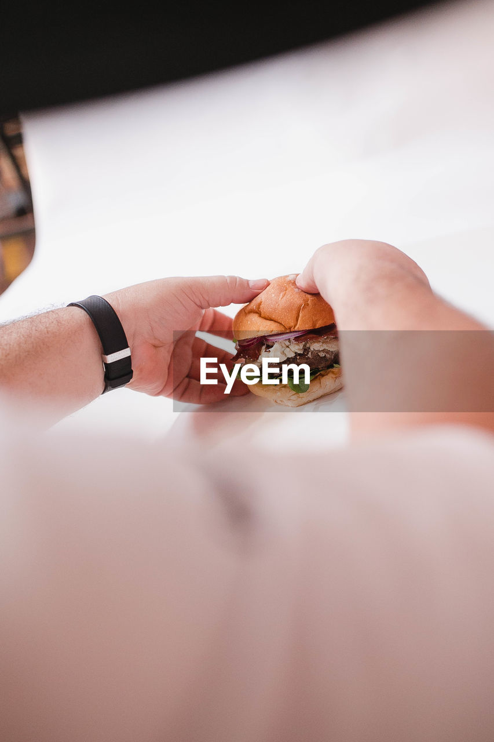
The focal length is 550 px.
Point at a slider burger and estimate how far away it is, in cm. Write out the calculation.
Location: (289, 341)
Opposite edges: (266, 289), (316, 397)
Apparent size = sqrt((316 - 266)^2 + (397 - 289)^2) = 119 px
True size: about 9.0 cm
Depth = focal length * true size / apparent size = 550 * 9.0 / 119 = 41.6 cm
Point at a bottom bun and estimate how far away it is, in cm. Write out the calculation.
Location: (296, 399)
Opposite edges: (253, 393), (342, 382)
Apparent size = sqrt((342 - 253)^2 + (393 - 382)^2) = 90 px
True size: about 6.9 cm
Depth = focal length * true size / apparent size = 550 * 6.9 / 90 = 42.2 cm
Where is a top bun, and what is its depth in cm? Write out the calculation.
Location: (282, 310)
Opposite edges: (234, 319), (329, 304)
Apparent size = sqrt((329 - 234)^2 + (319 - 304)^2) = 96 px
True size: about 7.0 cm
Depth = focal length * true size / apparent size = 550 * 7.0 / 96 = 40.1 cm
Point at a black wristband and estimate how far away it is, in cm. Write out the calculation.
Location: (109, 341)
Opposite edges: (94, 296), (124, 384)
Apparent size = sqrt((124 - 94)^2 + (384 - 296)^2) = 93 px
True size: about 6.7 cm
Depth = focal length * true size / apparent size = 550 * 6.7 / 93 = 39.6 cm
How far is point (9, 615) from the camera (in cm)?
20.4
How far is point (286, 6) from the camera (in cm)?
52.9
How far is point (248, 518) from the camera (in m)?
0.236
